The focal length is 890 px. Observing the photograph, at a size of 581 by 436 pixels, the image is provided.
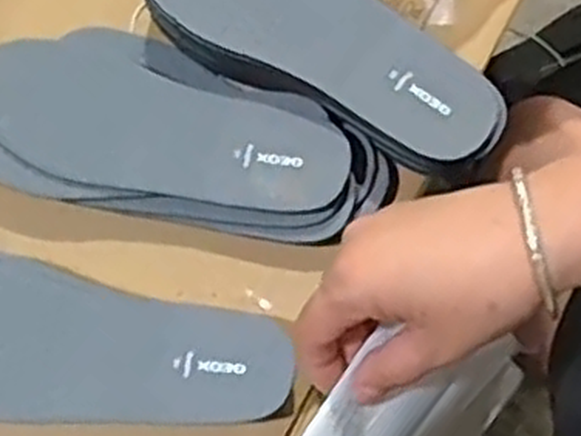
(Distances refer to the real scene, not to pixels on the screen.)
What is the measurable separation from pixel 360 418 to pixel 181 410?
0.09 meters

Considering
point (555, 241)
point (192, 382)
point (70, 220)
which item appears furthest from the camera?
point (70, 220)

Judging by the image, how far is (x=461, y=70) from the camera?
44.8 centimetres

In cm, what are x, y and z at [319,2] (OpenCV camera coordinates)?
(1.5, -11.2, 46.5)

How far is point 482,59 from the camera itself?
507 millimetres

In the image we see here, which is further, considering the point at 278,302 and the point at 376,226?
the point at 278,302

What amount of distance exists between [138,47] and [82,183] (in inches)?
3.65

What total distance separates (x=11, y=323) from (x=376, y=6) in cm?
24.4

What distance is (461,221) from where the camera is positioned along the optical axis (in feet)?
1.11

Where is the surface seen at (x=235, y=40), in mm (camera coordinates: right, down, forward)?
(-28, -89, 453)

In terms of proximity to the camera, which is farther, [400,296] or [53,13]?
[53,13]

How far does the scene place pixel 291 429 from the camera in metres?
0.44

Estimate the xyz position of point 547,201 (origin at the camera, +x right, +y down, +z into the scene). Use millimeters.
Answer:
(95, -6, 329)

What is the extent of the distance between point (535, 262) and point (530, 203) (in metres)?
0.02

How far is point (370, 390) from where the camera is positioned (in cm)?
38.3

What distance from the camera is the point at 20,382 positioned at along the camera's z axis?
43.4cm

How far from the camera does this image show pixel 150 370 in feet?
1.42

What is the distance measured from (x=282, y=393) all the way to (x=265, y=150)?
0.401ft

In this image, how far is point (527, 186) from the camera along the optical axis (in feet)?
1.10

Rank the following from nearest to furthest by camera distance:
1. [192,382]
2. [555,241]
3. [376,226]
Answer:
[555,241] → [376,226] → [192,382]

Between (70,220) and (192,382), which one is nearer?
(192,382)

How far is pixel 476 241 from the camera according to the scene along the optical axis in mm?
330

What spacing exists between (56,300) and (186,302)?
65mm
